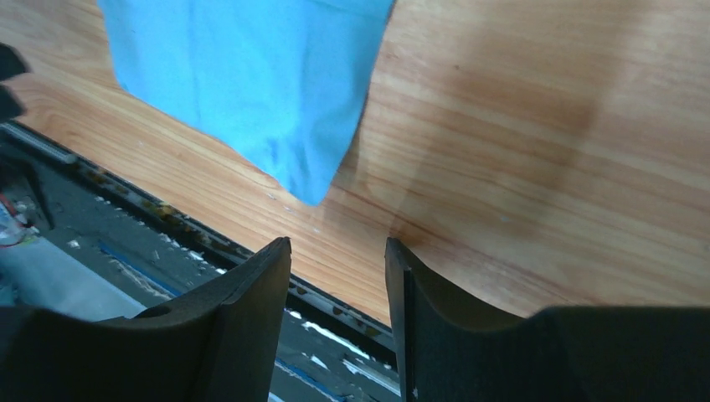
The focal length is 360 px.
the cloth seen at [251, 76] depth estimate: 0.14 meters
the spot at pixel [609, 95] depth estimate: 0.09 meters
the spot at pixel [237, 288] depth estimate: 0.09 meters
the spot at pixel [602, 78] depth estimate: 0.09 meters
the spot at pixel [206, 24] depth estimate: 0.14 meters
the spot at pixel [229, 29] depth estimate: 0.13 meters
